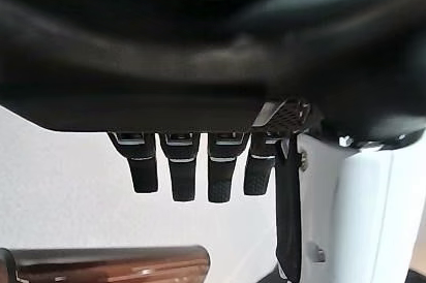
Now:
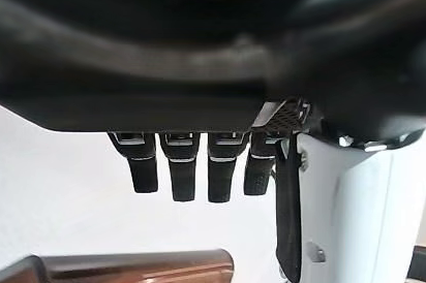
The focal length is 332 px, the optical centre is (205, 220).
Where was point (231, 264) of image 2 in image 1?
[206, 261]
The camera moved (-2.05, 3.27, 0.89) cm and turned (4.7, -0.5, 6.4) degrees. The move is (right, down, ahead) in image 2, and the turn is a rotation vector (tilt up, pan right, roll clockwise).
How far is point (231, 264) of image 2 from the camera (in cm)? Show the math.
Match in image 1: (206, 261)
Lens distortion: small
With the camera's turn undone = (206, 261) rotated by (-4.7, 0.5, -6.4) degrees = (215, 288)
Disparity in y = 288 − 264 = 24 px
Pixels from centre = 288 − 220 = 68 px
Depth = (focal length × move down − pixels from centre × move ahead) ÷ disparity = (332 × 3.27 − 68 × 0.89) ÷ 24 = (1085.64 − 60.52) ÷ 24 = 1025.12 ÷ 24 = 42.7 cm
